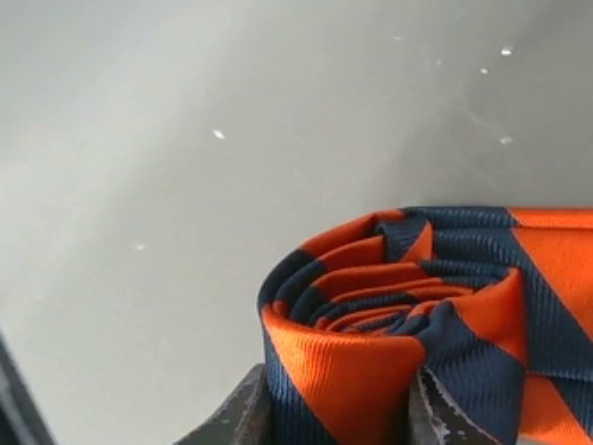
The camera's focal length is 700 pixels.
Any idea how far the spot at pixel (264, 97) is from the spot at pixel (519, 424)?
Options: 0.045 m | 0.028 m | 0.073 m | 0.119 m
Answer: 0.119 m
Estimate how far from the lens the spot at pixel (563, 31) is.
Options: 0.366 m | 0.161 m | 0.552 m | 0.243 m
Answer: 0.161 m
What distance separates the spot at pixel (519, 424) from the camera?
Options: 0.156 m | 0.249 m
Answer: 0.156 m
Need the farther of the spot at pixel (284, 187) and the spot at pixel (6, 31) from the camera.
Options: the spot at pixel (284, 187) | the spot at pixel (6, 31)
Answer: the spot at pixel (6, 31)
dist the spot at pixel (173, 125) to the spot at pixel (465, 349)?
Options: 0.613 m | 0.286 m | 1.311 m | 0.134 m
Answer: 0.134 m
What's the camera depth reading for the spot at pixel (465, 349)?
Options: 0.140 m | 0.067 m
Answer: 0.140 m
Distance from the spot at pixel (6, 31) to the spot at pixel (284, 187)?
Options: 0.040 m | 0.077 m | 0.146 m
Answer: 0.146 m
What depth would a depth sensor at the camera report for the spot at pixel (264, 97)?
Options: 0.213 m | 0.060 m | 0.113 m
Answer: 0.213 m
